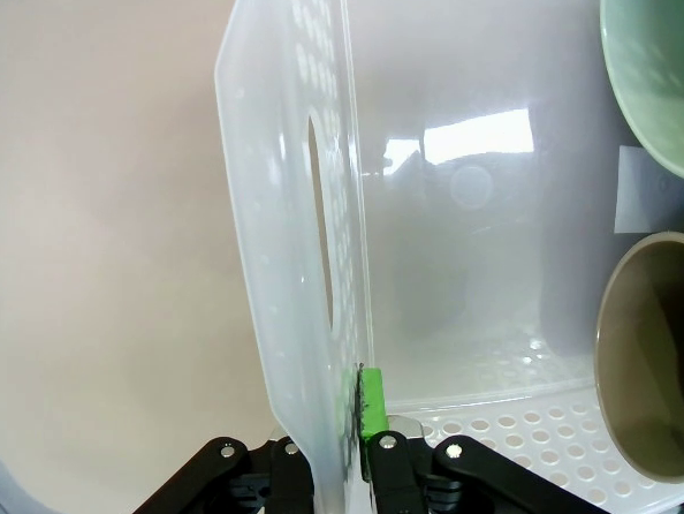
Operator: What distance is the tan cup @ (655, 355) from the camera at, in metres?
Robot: 0.160 m
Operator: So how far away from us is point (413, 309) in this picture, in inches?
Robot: 7.5 in
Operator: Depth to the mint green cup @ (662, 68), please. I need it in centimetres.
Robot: 13.9 cm
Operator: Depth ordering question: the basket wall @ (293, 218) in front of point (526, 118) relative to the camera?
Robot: Yes
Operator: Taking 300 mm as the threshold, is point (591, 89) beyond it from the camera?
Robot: No
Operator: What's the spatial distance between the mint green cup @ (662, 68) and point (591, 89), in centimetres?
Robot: 4.3 cm
